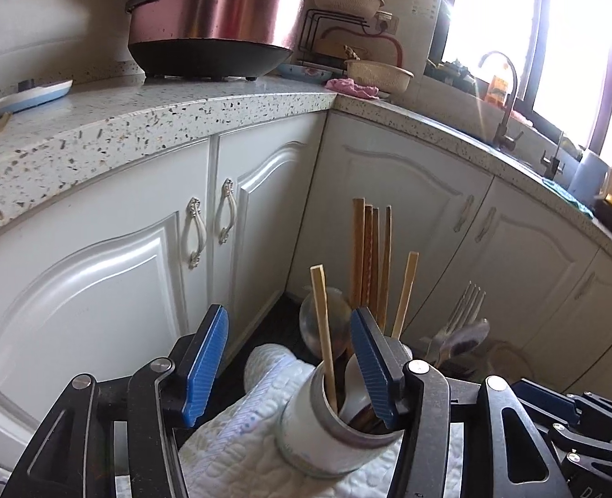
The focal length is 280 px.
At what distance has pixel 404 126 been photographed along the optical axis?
583 millimetres

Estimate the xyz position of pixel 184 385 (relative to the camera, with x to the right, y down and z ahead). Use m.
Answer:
(-0.035, 0.040, 0.070)

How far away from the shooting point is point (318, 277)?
0.17 m

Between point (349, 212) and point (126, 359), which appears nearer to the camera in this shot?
point (126, 359)

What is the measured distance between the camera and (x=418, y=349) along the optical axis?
93.6 centimetres

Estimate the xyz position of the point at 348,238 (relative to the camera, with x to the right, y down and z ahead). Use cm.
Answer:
(12.6, -3.1, 82.8)

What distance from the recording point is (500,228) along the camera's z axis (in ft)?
2.03

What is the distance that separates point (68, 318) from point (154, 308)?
0.448ft

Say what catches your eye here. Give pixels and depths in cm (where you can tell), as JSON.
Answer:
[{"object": "white utensil holder", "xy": [328, 436], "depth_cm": 16.2}, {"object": "sink tap", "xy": [513, 91]}, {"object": "fork", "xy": [466, 306], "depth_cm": 18.3}, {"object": "pink rice cooker", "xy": [213, 25], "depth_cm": 30.6}, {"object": "light chopstick", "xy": [323, 326], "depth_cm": 17.7}, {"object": "quilted cloth", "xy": [255, 471], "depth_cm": 20.5}]

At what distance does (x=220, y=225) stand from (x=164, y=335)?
0.613 ft

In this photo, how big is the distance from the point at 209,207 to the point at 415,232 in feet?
1.87

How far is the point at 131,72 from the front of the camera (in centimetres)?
49.9

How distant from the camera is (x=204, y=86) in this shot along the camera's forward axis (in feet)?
1.04

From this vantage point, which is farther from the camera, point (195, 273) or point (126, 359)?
point (195, 273)

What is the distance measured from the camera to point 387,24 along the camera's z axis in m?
0.86

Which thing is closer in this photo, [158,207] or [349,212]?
[158,207]

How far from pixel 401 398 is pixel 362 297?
0.424 feet

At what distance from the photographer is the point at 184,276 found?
1.200ft
